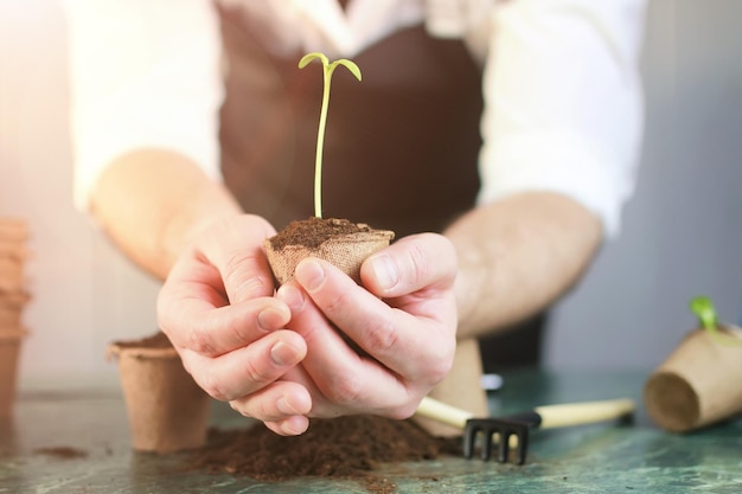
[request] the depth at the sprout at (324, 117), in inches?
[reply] 22.8 inches
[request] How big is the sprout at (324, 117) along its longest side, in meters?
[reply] 0.075 meters
